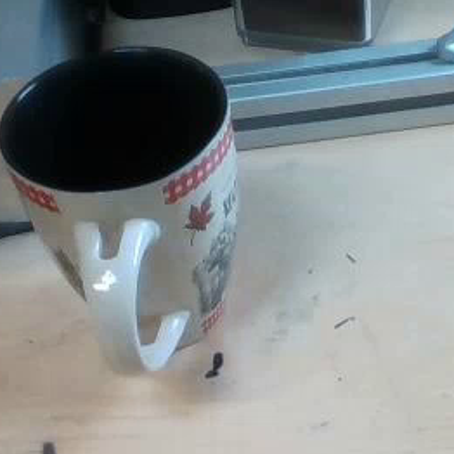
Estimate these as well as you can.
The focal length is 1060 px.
(1) Before I do anything, I need to know how wide the white patterned mug is. I need it in inches. No need to be exact.
Solution: around 3 in
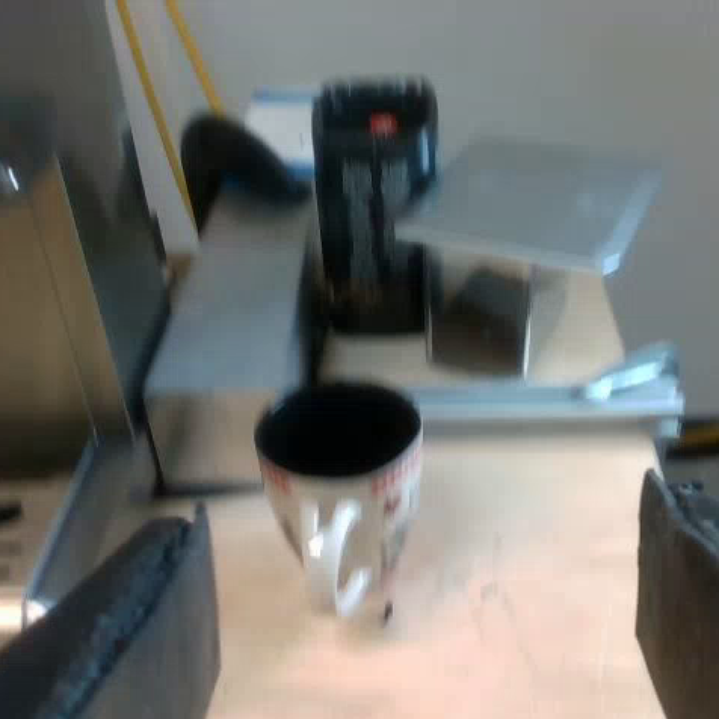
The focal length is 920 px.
(2) Before I do anything, I need to know how wide the mug is. I need it in inches. No need to be exact.
Solution: around 3 in
